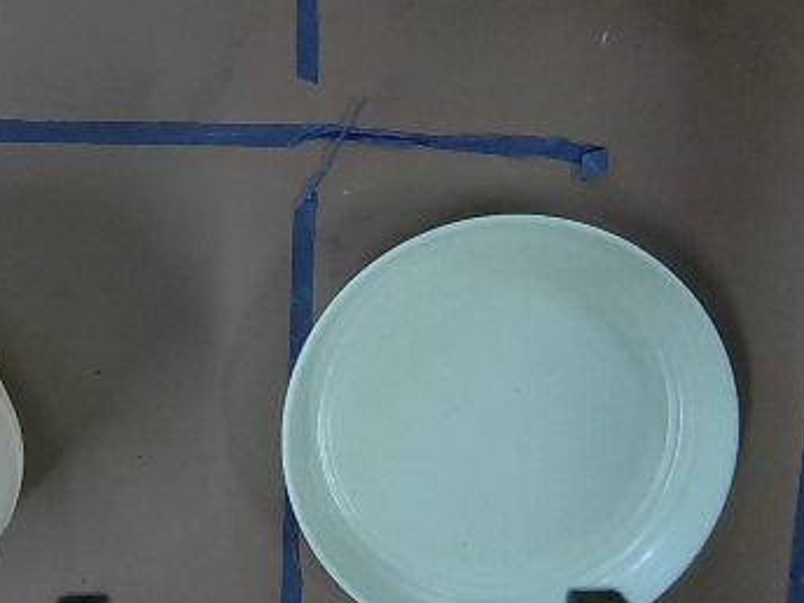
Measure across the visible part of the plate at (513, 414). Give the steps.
Real span ≈ 19.9 cm
Edges: (283, 433), (737, 433)
Span in pixels = 737 - 283 = 454 px
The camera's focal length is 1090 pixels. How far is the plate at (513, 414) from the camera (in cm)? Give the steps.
Depth = focal length * real span / span in pixels = 1090 * 19.9 / 454 = 47.8 cm
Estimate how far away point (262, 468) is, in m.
0.50
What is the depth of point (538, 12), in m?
0.47
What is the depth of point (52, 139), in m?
0.48
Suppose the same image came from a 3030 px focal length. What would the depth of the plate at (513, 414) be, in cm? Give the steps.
Depth = focal length * real span / span in pixels = 3030 * 19.9 / 454 = 132.8 cm
